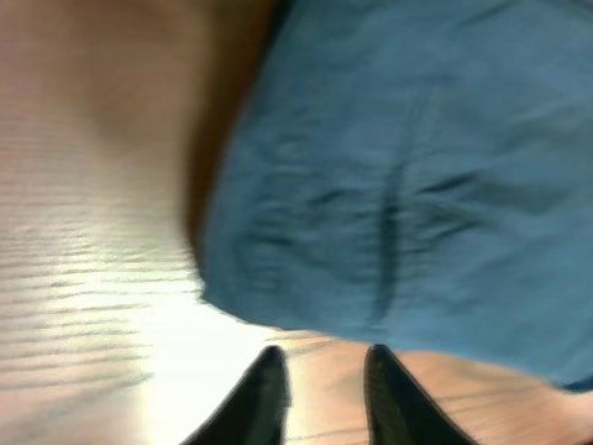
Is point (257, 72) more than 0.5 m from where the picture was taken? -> No
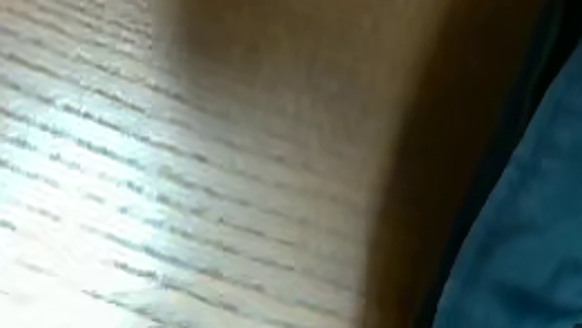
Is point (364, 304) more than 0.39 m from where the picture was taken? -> No
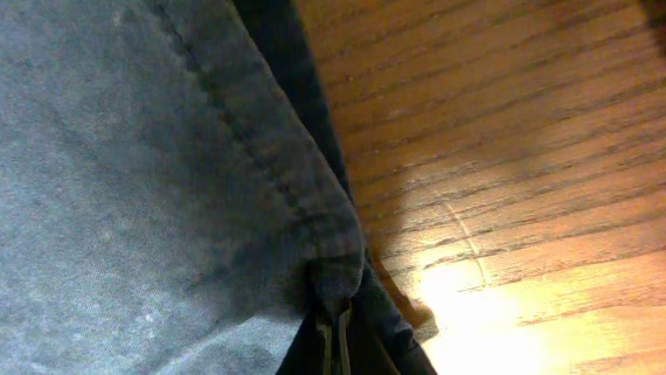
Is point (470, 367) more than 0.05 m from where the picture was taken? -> Yes
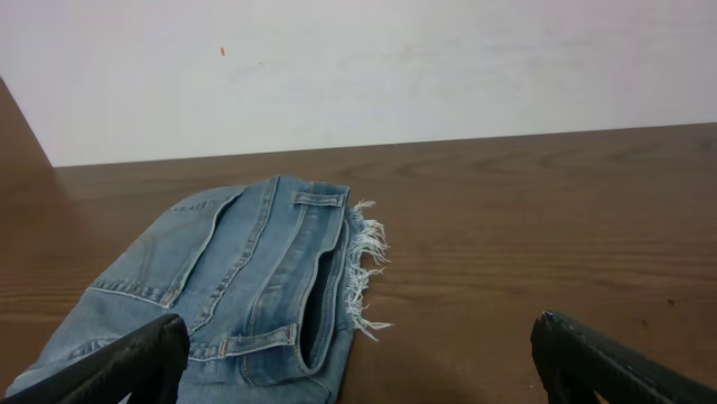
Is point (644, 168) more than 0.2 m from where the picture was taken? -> Yes
